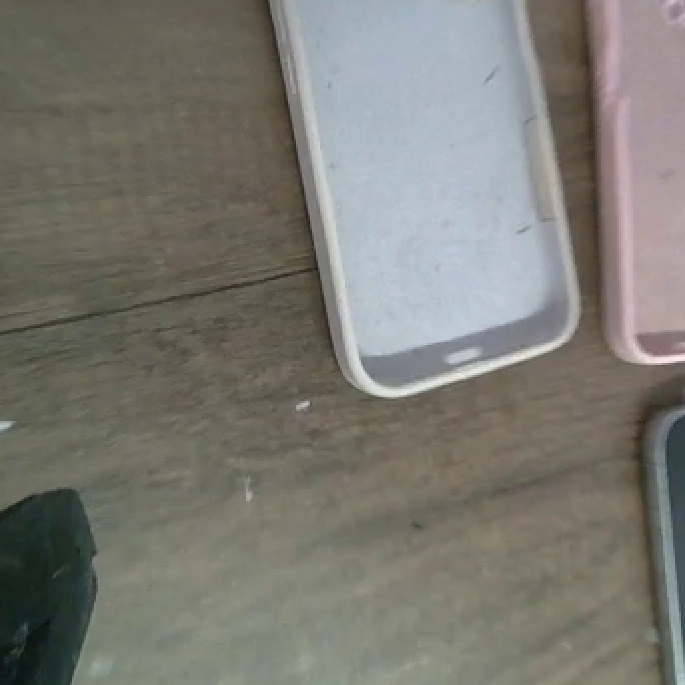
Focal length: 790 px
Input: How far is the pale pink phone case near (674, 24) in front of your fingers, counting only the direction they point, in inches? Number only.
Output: 8.8
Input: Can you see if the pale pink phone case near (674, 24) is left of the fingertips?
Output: no
